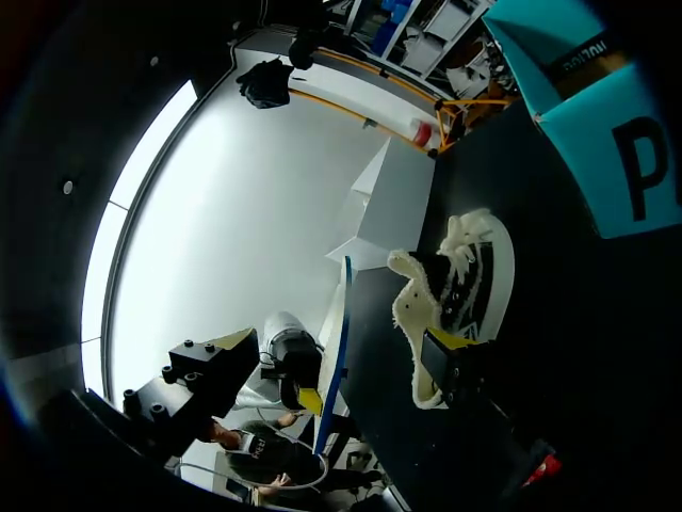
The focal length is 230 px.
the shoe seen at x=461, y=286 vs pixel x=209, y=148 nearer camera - the shoe seen at x=461, y=286
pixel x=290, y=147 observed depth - 1.7 metres
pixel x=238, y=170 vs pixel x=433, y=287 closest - pixel x=433, y=287
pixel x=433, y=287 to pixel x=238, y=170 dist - 1.8 metres
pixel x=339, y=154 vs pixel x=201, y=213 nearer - pixel x=201, y=213
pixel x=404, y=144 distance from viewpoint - 0.5 metres
